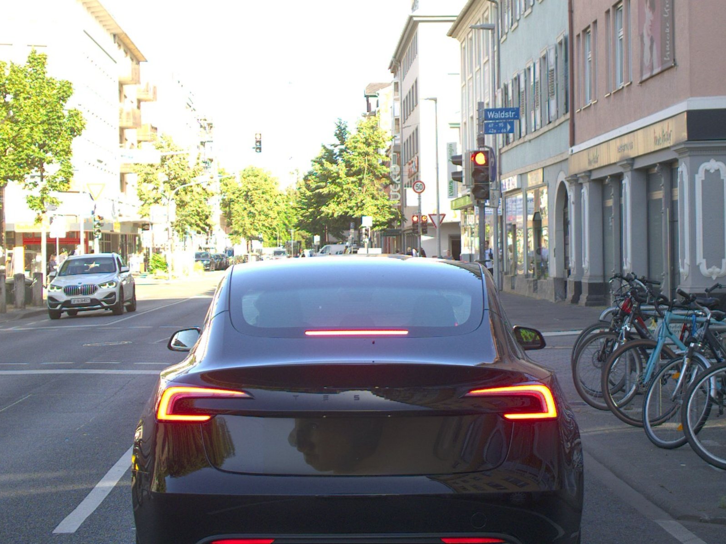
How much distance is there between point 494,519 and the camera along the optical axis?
5.79 metres

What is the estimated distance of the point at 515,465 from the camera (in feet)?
18.8

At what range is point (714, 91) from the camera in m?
27.2

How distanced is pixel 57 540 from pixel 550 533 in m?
3.33

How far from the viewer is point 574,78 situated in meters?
42.0

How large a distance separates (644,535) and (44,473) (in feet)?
14.1

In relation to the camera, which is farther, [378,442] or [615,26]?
[615,26]

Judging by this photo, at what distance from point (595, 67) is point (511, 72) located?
17.6 metres

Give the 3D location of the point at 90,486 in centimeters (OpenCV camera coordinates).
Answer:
(-173, 135, 986)

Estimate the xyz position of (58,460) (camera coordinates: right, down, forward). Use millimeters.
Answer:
(-2181, 1345, 11139)

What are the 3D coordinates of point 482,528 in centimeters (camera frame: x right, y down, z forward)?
(44, 93, 567)

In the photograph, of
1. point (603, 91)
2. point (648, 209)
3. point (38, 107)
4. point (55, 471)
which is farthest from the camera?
point (38, 107)

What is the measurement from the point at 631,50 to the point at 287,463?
2963 cm

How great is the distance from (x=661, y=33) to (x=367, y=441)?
25936 millimetres

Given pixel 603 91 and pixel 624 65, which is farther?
pixel 603 91

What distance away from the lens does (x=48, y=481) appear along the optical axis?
10.1 m

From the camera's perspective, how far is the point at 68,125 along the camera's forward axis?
2038 inches

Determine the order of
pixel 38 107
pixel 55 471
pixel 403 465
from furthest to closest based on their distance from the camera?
pixel 38 107, pixel 55 471, pixel 403 465

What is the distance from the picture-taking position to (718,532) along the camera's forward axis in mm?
8330

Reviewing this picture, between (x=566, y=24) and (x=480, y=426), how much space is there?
38.4 meters

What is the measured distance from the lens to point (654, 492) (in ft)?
31.3

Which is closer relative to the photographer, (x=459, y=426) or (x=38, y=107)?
(x=459, y=426)

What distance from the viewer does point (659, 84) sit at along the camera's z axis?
3101cm
